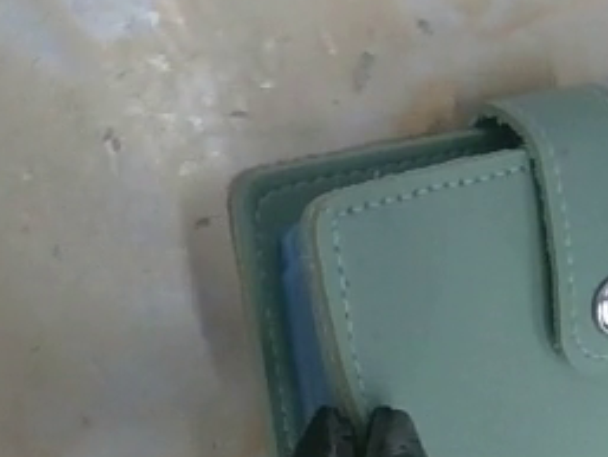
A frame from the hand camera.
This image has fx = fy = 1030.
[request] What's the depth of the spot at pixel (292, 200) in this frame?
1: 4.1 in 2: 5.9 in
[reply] 2: 5.9 in
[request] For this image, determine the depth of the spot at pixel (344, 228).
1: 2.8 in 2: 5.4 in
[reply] 2: 5.4 in
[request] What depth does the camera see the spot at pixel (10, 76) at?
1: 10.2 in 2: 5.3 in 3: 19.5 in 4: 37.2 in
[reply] 2: 5.3 in
